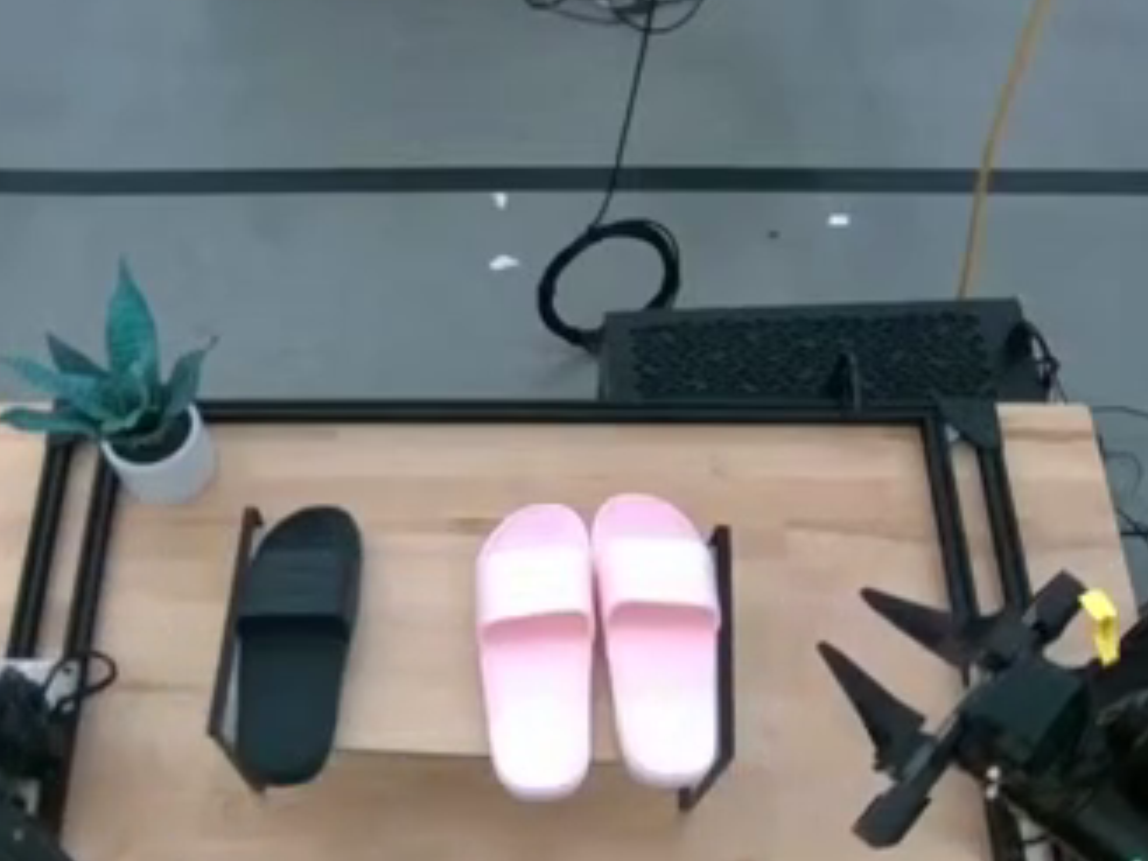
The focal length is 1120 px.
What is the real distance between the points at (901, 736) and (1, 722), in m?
0.514
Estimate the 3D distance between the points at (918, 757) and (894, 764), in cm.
1.4
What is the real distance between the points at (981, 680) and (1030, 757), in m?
0.092
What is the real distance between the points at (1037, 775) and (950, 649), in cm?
11.5
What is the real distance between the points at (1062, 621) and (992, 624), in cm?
3.5
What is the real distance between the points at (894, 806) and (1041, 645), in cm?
13.2
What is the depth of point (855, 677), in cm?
61.9
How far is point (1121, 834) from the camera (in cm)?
56.3
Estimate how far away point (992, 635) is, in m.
0.598
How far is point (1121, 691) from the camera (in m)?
0.856
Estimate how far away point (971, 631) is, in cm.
60.7
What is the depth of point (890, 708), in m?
0.606
